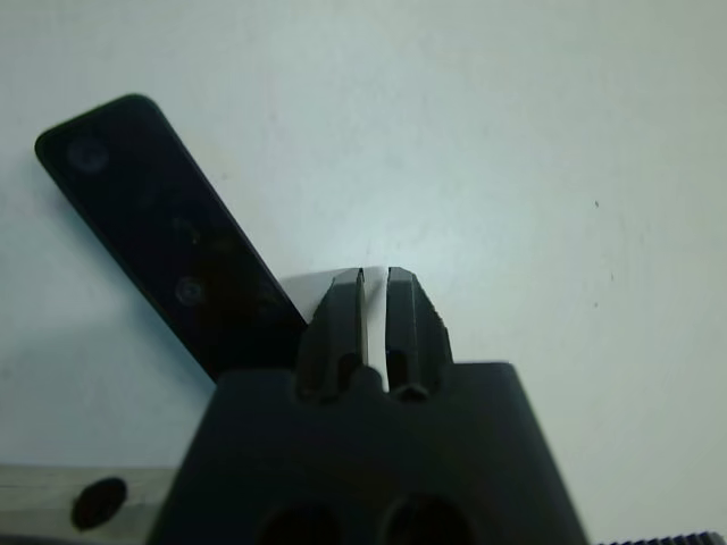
**Check which of the point at <344, 516> and the point at <102, 266> is farther from the camera.**
the point at <102, 266>

**depth from camera for the point at <404, 497>
(Unit: cm)**
~4.4 centimeters

**Compare the depth of the point at <679, 134> and the point at <255, 157>; which is closer to the camera?**
the point at <255, 157>

